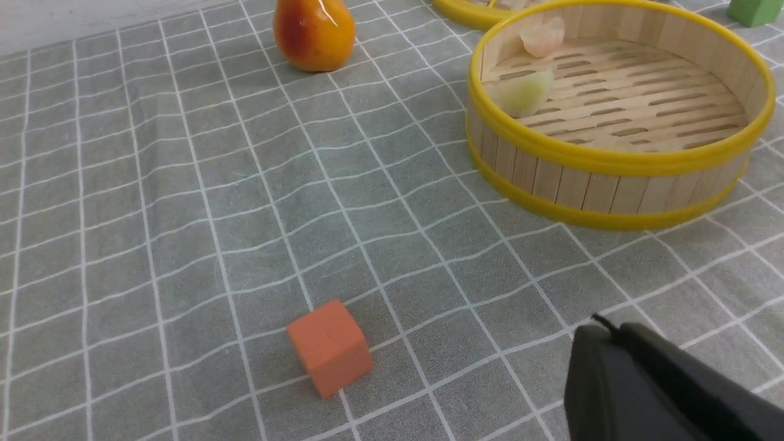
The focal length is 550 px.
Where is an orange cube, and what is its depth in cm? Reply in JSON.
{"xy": [325, 332], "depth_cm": 31.7}
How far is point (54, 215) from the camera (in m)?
0.454
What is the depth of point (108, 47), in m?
0.650
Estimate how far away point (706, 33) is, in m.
0.455
